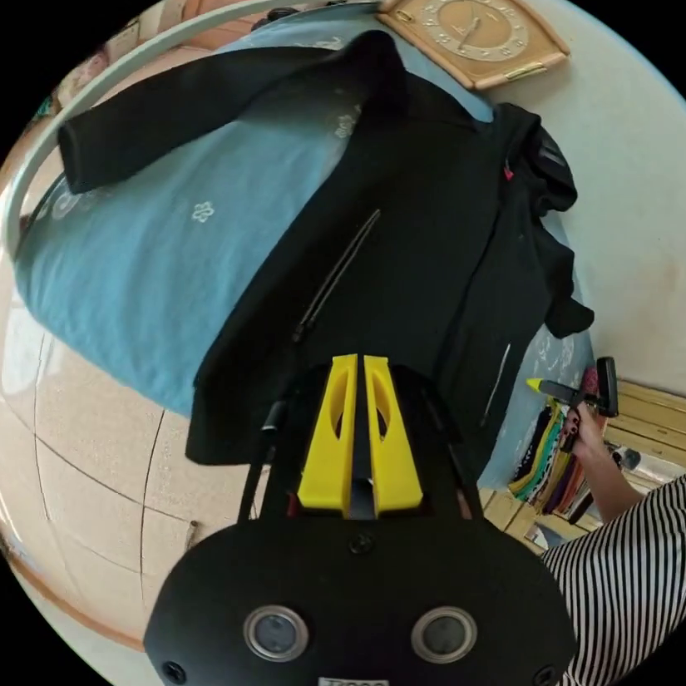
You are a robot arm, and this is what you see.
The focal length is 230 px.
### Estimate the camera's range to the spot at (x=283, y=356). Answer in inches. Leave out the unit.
9.0

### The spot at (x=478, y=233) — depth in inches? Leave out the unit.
12.6

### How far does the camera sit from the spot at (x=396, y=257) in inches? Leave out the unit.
10.6

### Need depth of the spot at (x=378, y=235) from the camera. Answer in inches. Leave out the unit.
10.1

